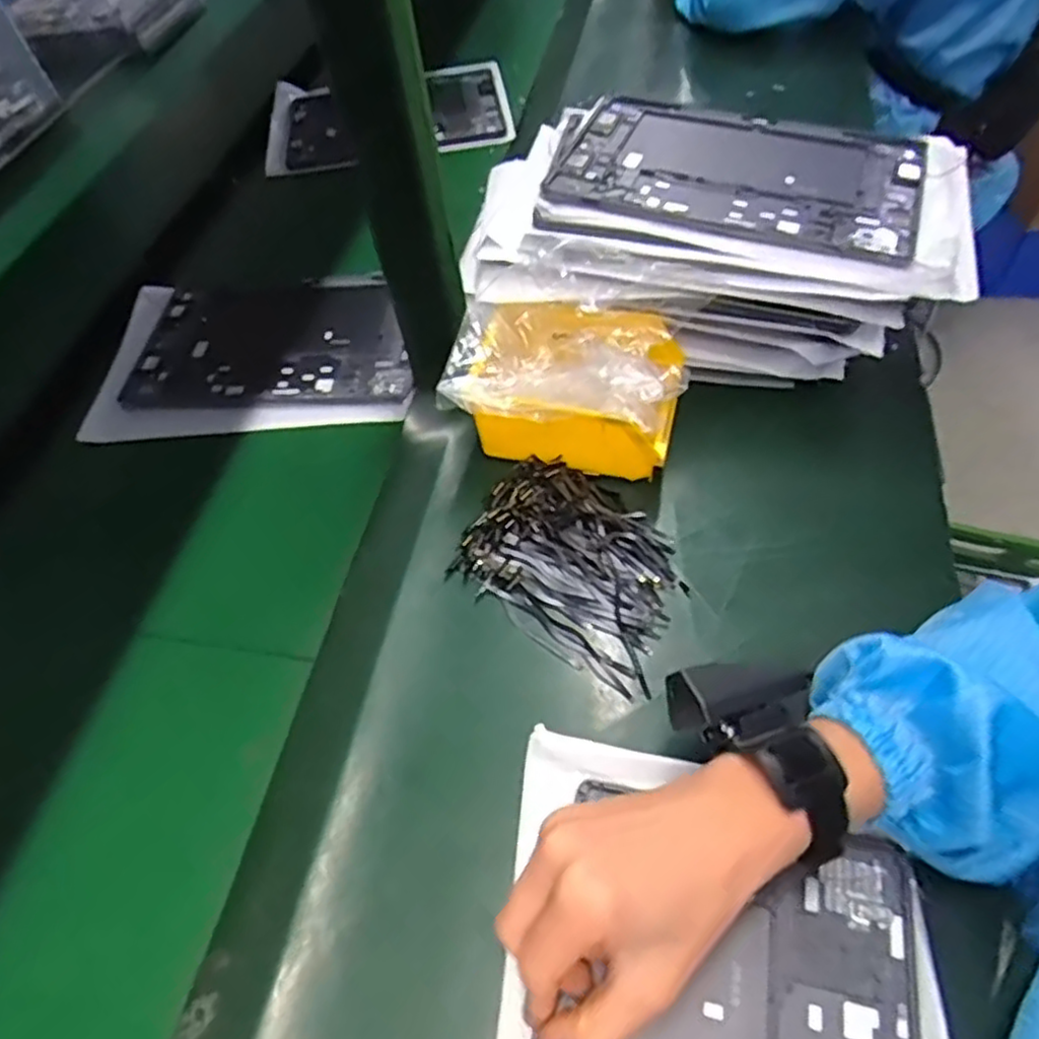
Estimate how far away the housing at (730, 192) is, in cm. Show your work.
Edges: (555, 153), (919, 209)
Physical span ≈ 26.8 cm
Span in pixels = sqrt((919 - 555)^2 + (209 - 153)^2) = 368 px
Focal length ≈ 730 px
Distance from the camera = focal length * physical span / span in pixels = 730 * 26.8 / 368 = 53.2 cm
